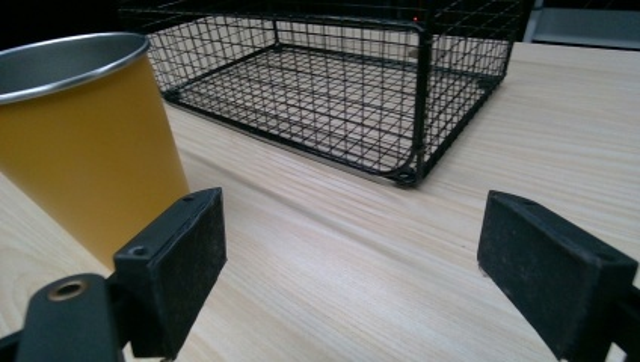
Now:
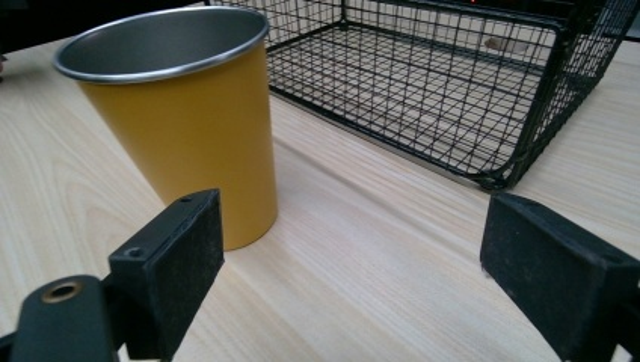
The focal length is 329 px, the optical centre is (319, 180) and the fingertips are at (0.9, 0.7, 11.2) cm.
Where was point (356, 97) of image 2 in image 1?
[283, 112]
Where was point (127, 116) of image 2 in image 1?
[4, 144]
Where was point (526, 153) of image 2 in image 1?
[423, 145]
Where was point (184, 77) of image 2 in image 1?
[59, 94]
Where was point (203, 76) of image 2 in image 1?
[81, 92]
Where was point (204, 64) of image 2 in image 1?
[79, 79]
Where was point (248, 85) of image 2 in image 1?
[136, 100]
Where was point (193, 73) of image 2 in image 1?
[69, 89]
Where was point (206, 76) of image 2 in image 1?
[84, 92]
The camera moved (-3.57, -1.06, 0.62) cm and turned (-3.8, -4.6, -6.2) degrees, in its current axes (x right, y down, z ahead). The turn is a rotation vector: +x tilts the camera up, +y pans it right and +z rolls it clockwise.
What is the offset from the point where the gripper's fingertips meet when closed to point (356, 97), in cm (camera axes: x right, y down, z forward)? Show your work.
Same point in image 1: (283, 112)
Lens distortion: small
Corrected for the turn = (283, 112) rotated by (3.8, 4.6, 6.2) degrees = (318, 87)
Shift in x = 318 - 356 = -38 px
Pixels from centre = 318 - 319 = -1 px
Depth = (focal length × move right - pixels from centre × move ahead) / shift = (329 × (-3.57) - (-1) × 0.62) / (-38) = (-1174.53 - (-0.62)) / (-38) = -1173.91 / (-38) = 30.9 cm
Right of the camera = (x - centre x) × depth / focal length = (356 - 319) × 30.9 / 329 = 3.5 cm
Down from the camera = (y - centre y) × depth / focal length = (97 - 180) × 30.9 / 329 = -7.8 cm
From the fingertips = (right, down, depth) - fingertips = (3.5, -7.8, 30.9) - (0.9, 0.7, 11.2) = (2.6, -8.5, 19.7) cm
Between the fingers? no
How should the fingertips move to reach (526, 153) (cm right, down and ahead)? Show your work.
Same point in image 1: (423, 145)
Lens distortion: small
Corrected for the turn = (423, 145) rotated by (3.8, 4.6, 6.2) degrees = (458, 135)
Shift in x = 458 - 526 = -68 px
Pixels from centre = 458 - 319 = 139 px
Depth = (focal length × move right - pixels from centre × move ahead) / shift = (329 × (-3.57) - 139 × 0.62) / (-68) = (-1174.53 - 86.18) / (-68) = -1260.71 / (-68) = 18.5 cm
Right of the camera = (x - centre x) × depth / focal length = (526 - 319) × 18.5 / 329 = 11.6 cm
Down from the camera = (y - centre y) × depth / focal length = (153 - 180) × 18.5 / 329 = -1.5 cm
From the fingertips = (right, down, depth) - fingertips = (11.6, -1.5, 18.5) - (0.9, 0.7, 11.2) = (10.7, -2.2, 7.3) cm
Between the fingers? no
